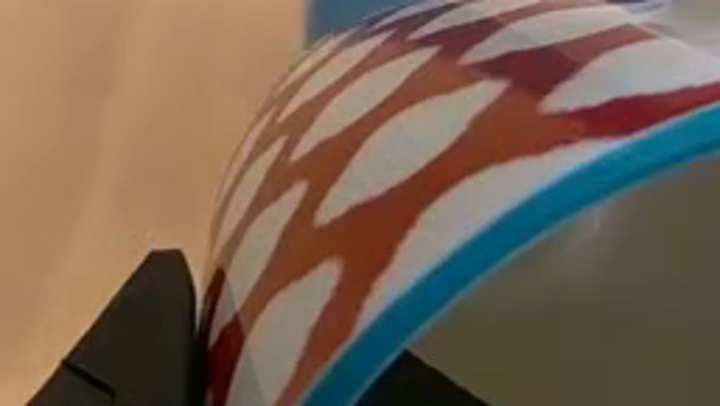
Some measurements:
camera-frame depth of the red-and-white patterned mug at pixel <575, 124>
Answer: 7.0 centimetres
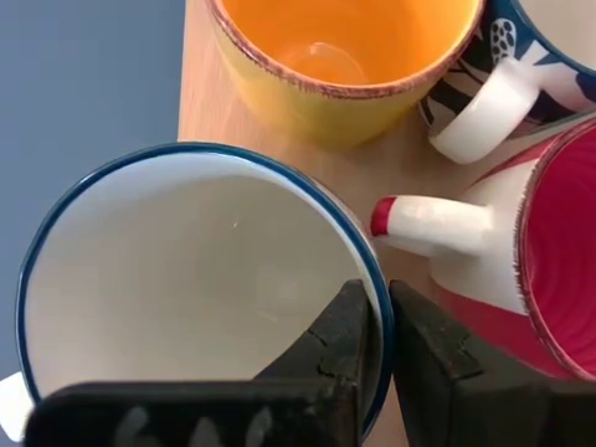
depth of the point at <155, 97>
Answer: 26.8 centimetres
